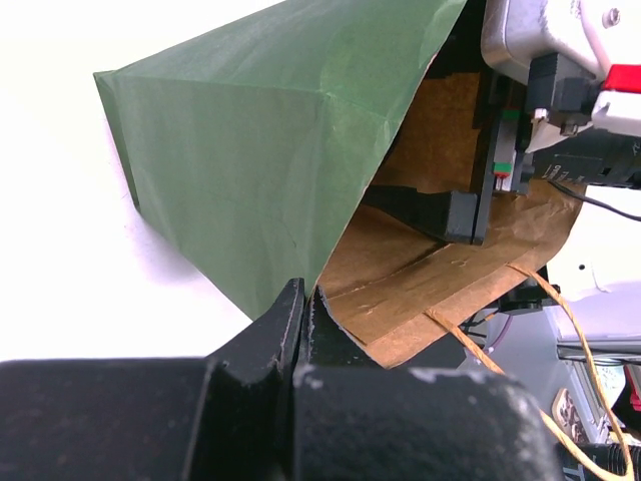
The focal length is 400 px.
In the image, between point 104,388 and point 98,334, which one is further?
point 98,334

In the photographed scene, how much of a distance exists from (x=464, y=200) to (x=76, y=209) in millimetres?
284

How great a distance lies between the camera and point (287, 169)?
13.3 centimetres

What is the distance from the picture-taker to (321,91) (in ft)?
0.368

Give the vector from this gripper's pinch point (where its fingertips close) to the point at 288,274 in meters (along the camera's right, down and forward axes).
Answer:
(-0.006, -0.006, -0.005)

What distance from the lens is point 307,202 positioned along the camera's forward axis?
0.414ft

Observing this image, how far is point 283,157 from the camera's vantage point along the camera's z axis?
0.437 feet

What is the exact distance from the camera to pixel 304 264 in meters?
0.132

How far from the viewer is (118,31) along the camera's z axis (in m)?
0.352

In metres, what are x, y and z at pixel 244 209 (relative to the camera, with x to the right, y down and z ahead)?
(-0.031, -0.015, 0.164)

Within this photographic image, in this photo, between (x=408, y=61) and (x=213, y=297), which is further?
(x=213, y=297)

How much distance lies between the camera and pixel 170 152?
21.7 centimetres

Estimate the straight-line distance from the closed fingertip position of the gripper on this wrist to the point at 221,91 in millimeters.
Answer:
85

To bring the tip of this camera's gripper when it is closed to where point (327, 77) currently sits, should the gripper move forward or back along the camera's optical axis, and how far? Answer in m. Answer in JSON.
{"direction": "back", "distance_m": 0.035}

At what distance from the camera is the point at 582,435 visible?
77.6 cm

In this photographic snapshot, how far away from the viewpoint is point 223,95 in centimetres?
15.5

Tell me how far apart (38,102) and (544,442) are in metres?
0.379

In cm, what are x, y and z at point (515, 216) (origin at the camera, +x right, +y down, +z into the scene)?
(11.5, -1.6, 22.8)

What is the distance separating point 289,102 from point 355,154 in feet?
0.090

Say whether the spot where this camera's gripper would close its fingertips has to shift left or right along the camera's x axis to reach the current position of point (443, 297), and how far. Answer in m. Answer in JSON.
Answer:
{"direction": "right", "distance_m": 0.067}

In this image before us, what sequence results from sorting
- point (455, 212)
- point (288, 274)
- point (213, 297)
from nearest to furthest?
point (288, 274)
point (455, 212)
point (213, 297)

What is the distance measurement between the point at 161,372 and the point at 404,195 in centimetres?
19.8

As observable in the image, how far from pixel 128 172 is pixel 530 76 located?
0.302 meters

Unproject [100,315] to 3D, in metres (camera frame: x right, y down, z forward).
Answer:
(-0.167, 0.054, 0.299)

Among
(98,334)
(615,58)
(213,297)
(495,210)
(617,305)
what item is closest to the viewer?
(615,58)

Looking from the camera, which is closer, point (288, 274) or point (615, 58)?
point (615, 58)

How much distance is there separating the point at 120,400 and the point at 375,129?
0.100 m
